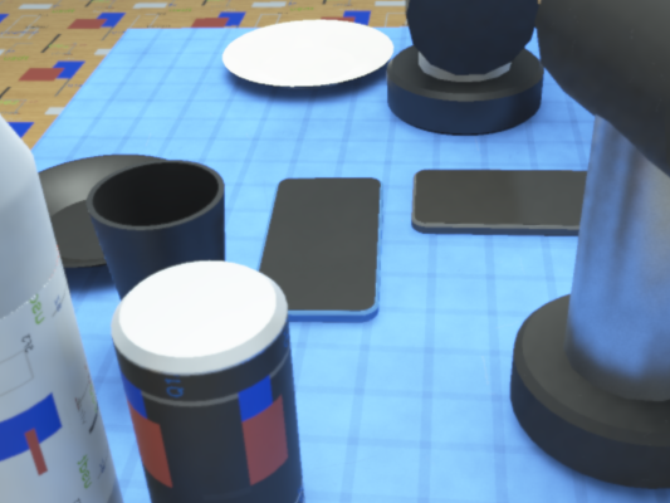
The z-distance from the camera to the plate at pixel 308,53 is 84.6cm.
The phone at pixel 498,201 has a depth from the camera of 60.7cm.
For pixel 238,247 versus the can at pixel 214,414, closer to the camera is the can at pixel 214,414.
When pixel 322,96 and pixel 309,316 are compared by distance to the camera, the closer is pixel 309,316.
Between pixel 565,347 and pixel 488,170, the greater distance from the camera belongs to pixel 488,170.
